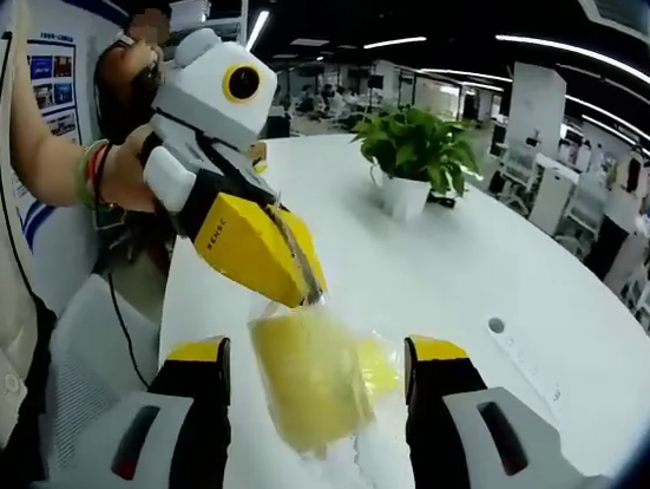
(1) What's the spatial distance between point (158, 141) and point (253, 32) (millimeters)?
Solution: about 5036 millimeters
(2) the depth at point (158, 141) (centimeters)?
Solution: about 10.1 centimeters
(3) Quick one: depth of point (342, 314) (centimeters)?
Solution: about 43.3 centimeters
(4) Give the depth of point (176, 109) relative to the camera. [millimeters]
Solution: about 115 millimeters
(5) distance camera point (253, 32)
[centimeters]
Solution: about 318.1 centimeters
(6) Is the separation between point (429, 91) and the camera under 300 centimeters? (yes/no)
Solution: no
